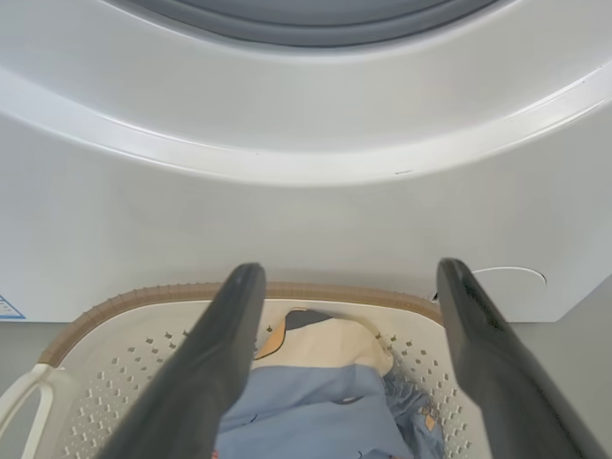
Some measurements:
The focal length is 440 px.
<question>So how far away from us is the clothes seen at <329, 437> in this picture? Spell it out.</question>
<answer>two hundred ninety-nine millimetres</answer>
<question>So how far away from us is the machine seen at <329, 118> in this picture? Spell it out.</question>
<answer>two hundred forty-six millimetres</answer>
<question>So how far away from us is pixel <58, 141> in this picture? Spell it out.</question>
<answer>two hundred thirty-seven millimetres</answer>
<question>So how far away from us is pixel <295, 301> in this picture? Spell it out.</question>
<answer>three hundred twenty-six millimetres</answer>
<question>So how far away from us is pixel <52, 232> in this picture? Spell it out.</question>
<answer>three hundred one millimetres</answer>
